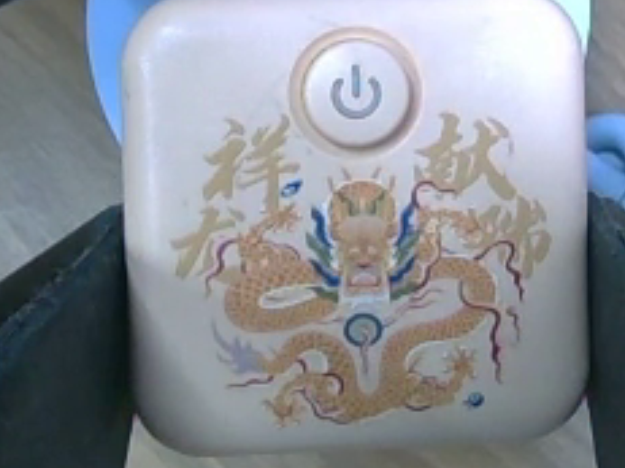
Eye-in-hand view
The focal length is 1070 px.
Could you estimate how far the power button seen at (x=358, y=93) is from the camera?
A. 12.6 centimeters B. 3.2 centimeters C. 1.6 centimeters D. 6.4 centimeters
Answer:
A. 12.6 centimeters
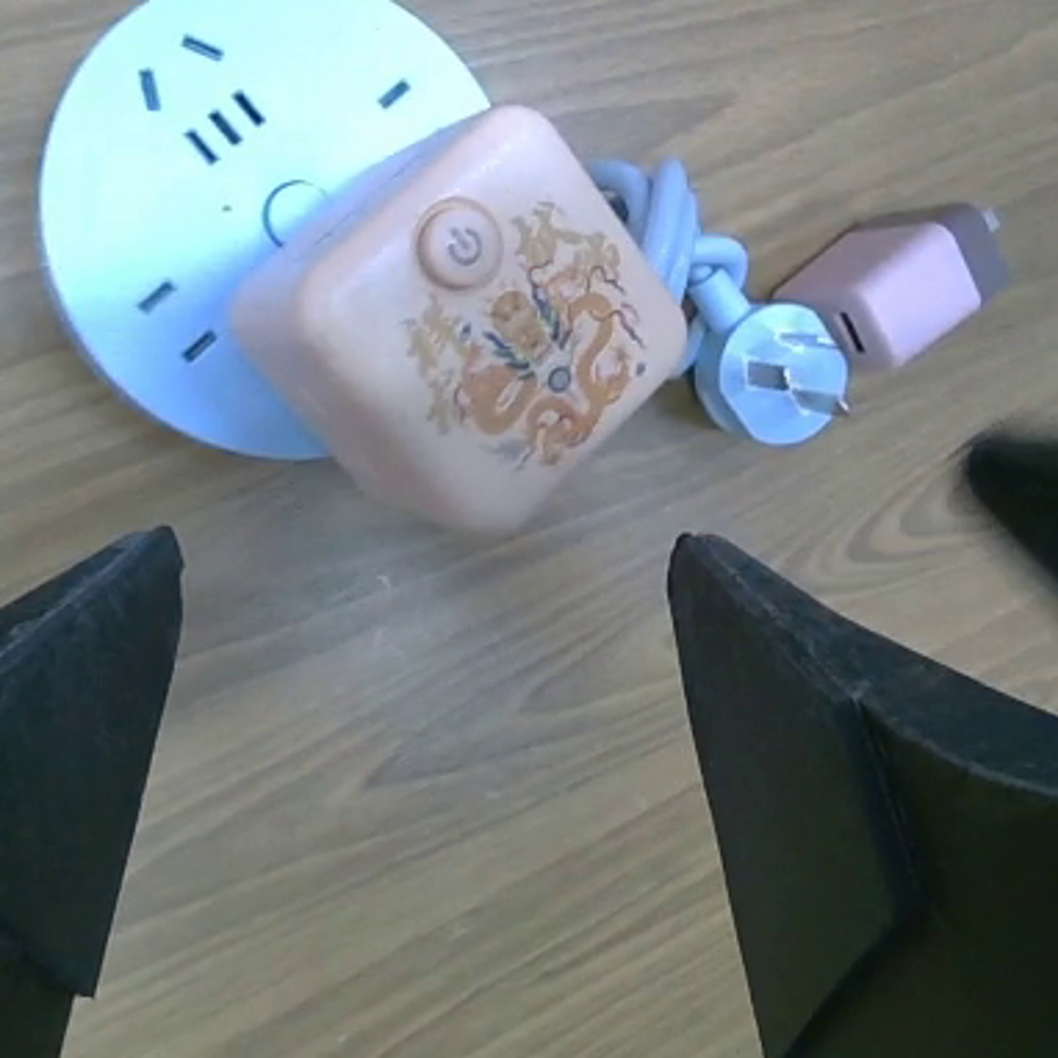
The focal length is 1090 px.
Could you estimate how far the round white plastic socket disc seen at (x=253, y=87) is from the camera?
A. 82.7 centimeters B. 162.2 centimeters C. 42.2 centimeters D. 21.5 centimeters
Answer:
D. 21.5 centimeters
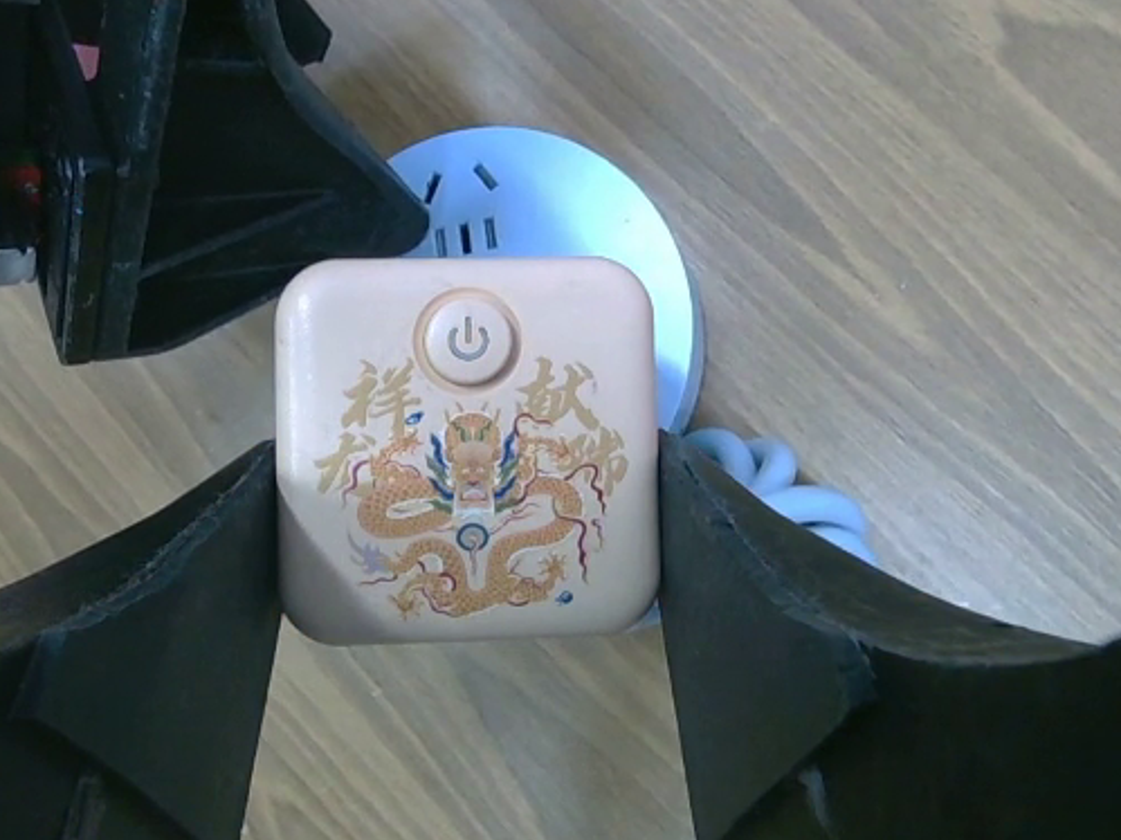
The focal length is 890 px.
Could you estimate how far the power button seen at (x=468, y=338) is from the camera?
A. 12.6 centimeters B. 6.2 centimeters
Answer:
A. 12.6 centimeters
